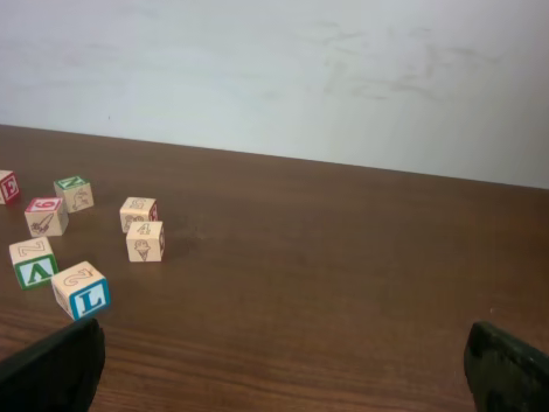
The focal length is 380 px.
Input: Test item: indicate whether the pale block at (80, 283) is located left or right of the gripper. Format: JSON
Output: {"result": "left"}
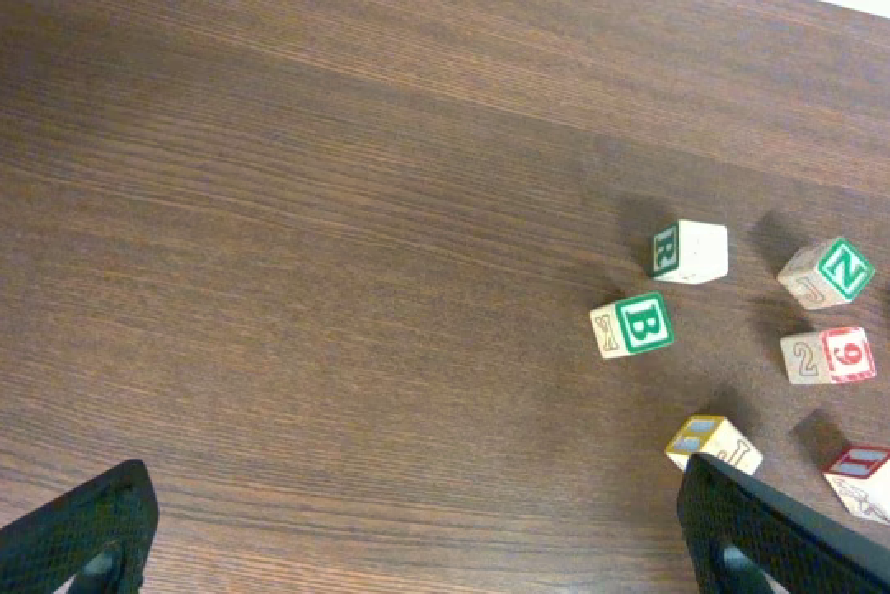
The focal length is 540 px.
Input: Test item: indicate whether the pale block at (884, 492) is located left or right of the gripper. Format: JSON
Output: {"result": "right"}
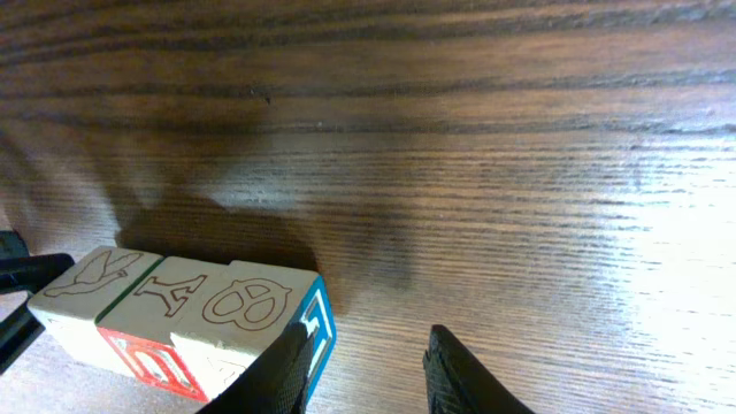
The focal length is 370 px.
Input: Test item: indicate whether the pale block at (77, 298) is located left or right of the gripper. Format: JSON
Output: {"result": "left"}
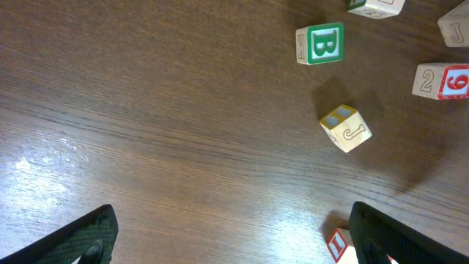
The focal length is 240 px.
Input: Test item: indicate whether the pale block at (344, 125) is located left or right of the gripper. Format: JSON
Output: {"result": "right"}
